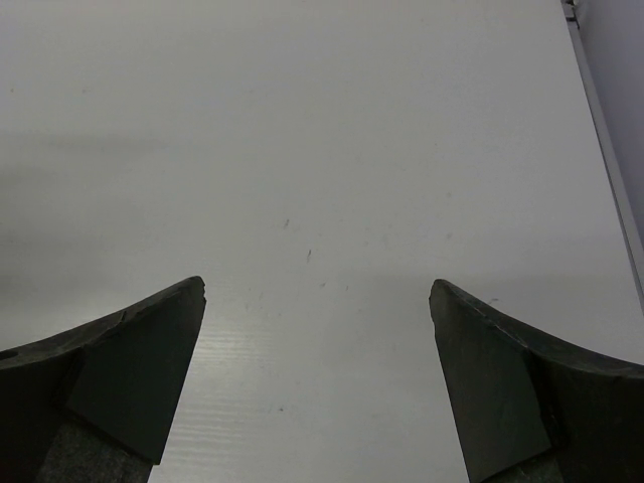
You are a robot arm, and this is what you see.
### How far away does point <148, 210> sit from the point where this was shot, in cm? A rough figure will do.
36

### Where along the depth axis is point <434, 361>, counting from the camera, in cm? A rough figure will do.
30

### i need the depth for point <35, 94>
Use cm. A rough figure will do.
42

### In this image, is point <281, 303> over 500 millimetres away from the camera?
no

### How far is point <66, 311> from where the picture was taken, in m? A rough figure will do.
0.32

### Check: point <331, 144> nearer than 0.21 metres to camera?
no

